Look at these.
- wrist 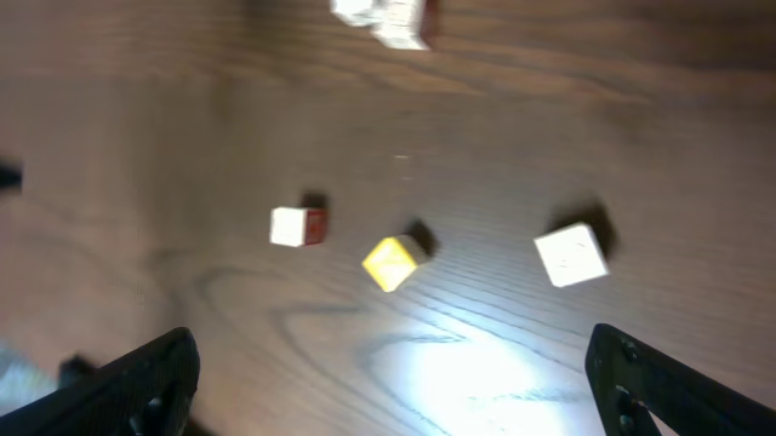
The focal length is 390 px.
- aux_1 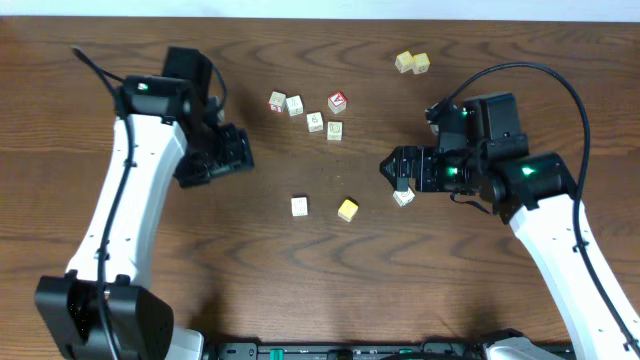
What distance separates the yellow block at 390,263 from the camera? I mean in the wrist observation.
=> Looks like 28.1 cm.
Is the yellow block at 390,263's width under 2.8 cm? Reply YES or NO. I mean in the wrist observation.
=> NO
